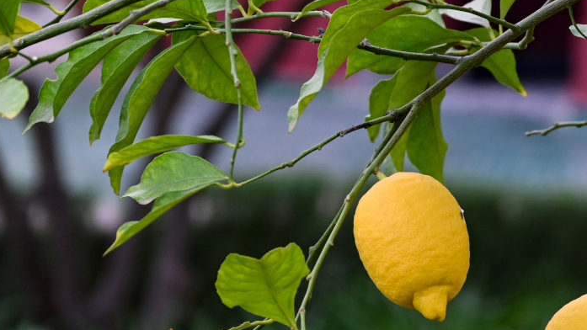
Determine the physical width of the ripe lemon at (413,242). About 6.4 cm.
